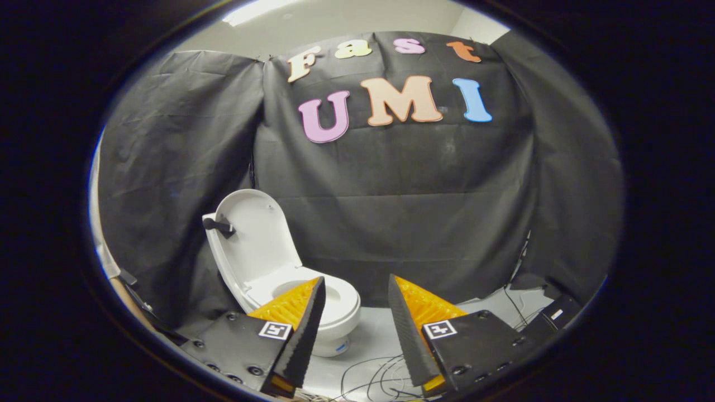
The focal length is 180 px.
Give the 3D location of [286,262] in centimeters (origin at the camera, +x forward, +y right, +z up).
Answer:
(73.0, -33.3, -27.3)

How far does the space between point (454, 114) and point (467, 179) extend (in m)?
0.355

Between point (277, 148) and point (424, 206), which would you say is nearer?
point (424, 206)

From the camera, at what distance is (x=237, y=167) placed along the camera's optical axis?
0.831 metres

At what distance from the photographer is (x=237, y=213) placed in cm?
56.3

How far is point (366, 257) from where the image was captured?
913 millimetres

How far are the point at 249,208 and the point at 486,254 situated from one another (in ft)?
3.718

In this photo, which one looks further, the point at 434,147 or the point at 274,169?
the point at 274,169

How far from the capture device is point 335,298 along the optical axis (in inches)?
20.92

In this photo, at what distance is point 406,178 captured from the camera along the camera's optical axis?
2.593 ft

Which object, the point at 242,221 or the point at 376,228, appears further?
the point at 376,228

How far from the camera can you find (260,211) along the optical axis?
0.662 metres

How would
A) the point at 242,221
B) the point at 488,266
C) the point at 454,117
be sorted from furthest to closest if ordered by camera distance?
the point at 488,266 → the point at 454,117 → the point at 242,221

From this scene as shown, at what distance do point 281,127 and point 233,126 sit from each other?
293mm

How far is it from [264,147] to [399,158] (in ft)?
2.497

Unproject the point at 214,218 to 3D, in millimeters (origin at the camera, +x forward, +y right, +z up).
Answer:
(459, -483, -39)

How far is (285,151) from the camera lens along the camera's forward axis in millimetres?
903

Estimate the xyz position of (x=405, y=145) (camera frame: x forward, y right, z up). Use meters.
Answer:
(0.750, 0.195, 0.319)

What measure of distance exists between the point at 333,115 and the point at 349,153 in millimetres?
246

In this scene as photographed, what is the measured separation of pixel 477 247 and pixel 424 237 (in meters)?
0.302

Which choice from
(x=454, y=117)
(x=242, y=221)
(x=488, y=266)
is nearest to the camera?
(x=242, y=221)

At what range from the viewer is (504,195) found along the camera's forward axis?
2.305ft

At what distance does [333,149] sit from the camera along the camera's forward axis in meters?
0.836
